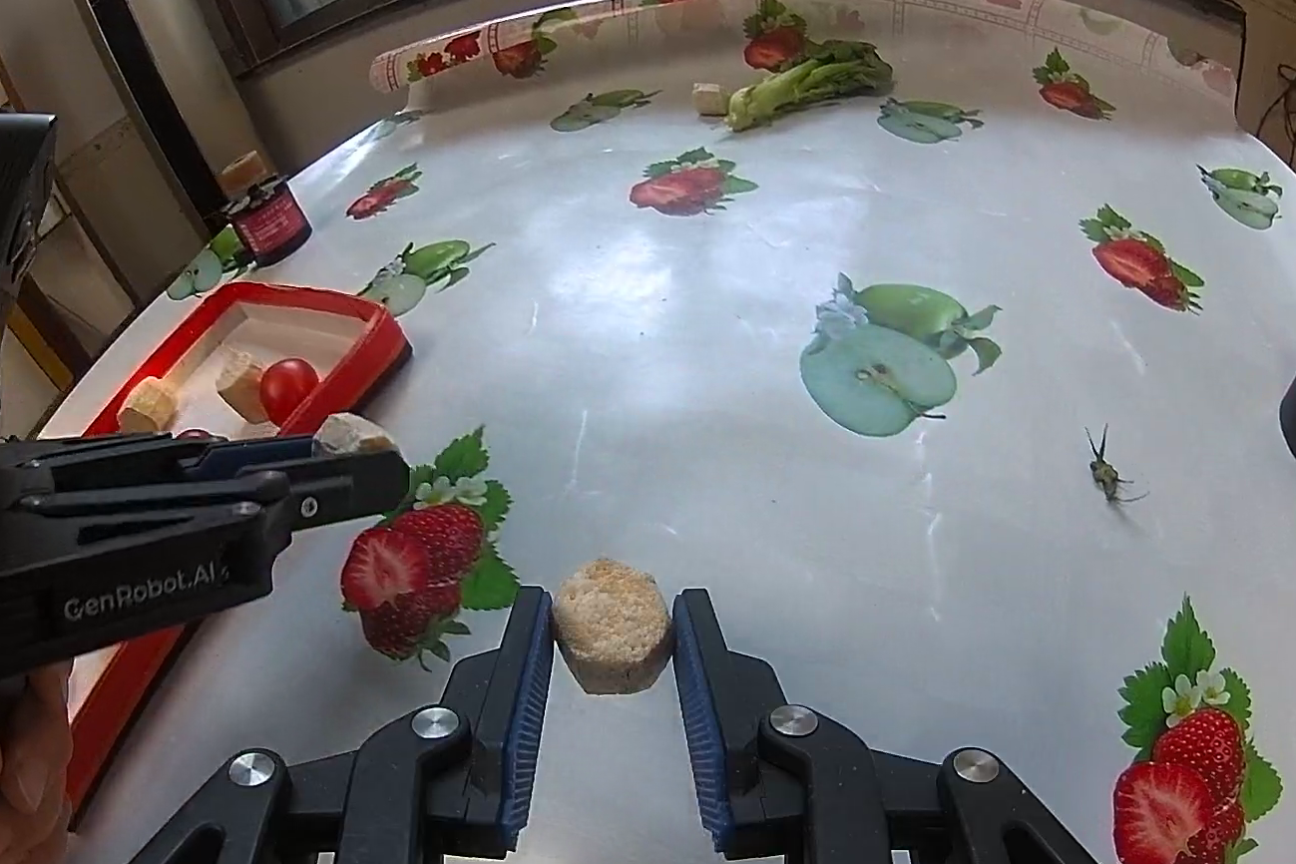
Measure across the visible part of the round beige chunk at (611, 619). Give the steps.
Physical size ≈ 2.8 cm
Endpoints: (605, 558), (620, 694)
Size in the image = sqrt((620 - 605)^2 + (694 - 558)^2) = 137 px
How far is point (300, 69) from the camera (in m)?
1.507
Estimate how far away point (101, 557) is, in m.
0.075
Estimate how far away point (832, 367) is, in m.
0.221
